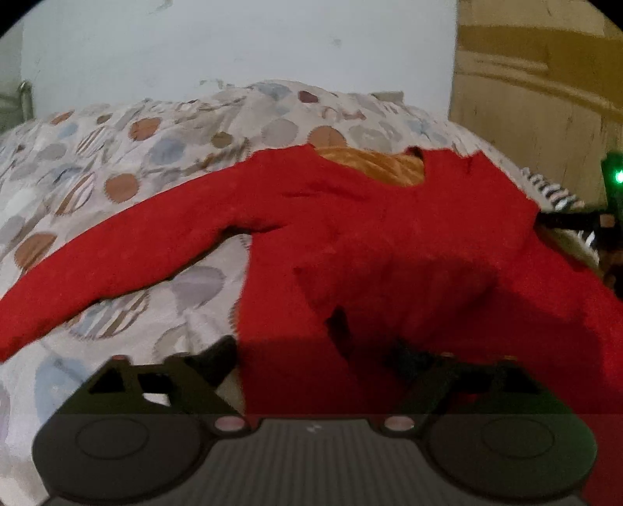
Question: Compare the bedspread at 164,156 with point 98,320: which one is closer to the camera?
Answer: point 98,320

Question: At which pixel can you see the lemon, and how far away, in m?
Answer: This image doesn't seem to have a lemon in it.

